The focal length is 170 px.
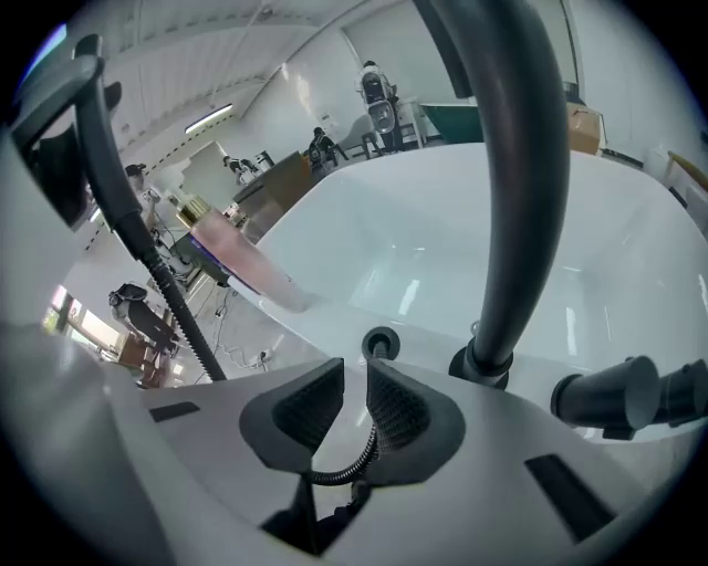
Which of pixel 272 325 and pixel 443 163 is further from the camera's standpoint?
pixel 272 325

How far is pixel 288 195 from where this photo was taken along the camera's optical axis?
1254 millimetres

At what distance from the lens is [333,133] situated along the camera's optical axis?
2.922 m

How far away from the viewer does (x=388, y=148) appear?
232.7cm

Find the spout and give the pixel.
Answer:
[520, 199]

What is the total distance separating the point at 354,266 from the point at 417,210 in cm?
40.8

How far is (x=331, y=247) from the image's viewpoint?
776 millimetres

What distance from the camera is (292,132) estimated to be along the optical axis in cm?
321.9

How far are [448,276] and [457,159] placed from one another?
0.473 meters

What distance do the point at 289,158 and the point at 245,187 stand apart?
1.540 ft

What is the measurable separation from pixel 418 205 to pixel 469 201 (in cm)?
21.1

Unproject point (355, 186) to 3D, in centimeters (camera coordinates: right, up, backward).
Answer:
(0.5, 45.9, -77.1)

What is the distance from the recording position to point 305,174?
1314 millimetres

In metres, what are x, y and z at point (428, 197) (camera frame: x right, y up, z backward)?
(0.304, 0.336, -0.619)

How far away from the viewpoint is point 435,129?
2107 mm

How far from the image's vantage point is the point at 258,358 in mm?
990

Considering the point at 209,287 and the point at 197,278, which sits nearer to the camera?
the point at 209,287

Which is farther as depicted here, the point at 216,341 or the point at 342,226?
the point at 216,341

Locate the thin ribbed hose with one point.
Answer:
(331, 478)
